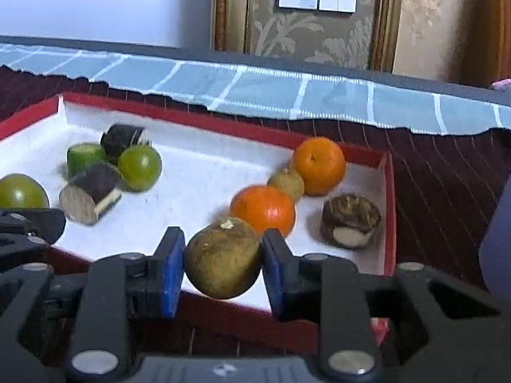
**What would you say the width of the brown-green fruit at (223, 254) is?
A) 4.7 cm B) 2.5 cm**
B

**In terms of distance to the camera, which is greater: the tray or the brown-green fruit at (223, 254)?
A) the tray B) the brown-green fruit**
A

